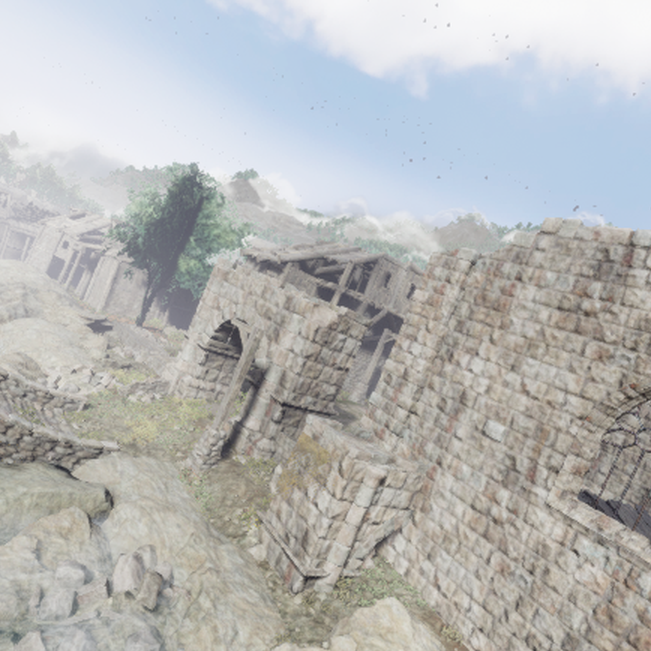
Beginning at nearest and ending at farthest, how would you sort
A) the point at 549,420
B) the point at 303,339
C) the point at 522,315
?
the point at 549,420
the point at 522,315
the point at 303,339

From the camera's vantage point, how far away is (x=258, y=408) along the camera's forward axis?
16788 millimetres

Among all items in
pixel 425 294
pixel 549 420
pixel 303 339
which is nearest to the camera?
pixel 549 420

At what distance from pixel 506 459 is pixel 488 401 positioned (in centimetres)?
142

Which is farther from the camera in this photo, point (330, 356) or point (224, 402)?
point (330, 356)

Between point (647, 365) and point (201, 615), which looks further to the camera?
point (647, 365)

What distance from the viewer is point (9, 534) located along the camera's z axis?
406 inches

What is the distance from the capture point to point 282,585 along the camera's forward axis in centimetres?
1121

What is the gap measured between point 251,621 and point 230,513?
3.94 meters

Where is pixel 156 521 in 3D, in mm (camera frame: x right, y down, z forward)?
(-4363, 5051, 11845)

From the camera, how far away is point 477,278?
13.2m

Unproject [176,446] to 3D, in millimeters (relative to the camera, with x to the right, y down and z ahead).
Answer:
(-5234, 4232, 16167)

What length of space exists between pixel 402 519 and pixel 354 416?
12.3 m

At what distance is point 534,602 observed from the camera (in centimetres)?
998

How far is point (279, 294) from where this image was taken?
1806cm

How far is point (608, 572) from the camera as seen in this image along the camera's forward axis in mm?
9371

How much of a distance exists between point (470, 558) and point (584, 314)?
237 inches

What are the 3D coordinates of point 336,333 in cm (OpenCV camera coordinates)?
(32, 34, 1715)

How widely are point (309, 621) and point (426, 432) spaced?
536 centimetres

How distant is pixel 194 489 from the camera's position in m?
14.2

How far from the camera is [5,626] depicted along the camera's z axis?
820 cm

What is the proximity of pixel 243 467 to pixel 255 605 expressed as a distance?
557 centimetres

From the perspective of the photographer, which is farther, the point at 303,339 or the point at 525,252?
the point at 303,339
